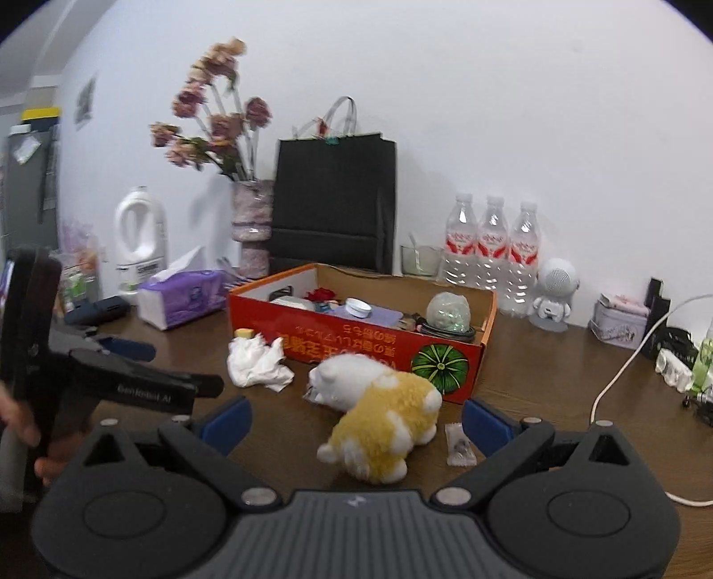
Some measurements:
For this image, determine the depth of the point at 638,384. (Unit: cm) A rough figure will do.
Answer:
The point at 638,384 sits about 35 centimetres away.
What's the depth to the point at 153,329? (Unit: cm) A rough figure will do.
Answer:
47 centimetres, roughly.
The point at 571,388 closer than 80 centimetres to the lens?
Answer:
yes
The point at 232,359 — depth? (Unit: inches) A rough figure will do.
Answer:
Somewhere near 14 inches.
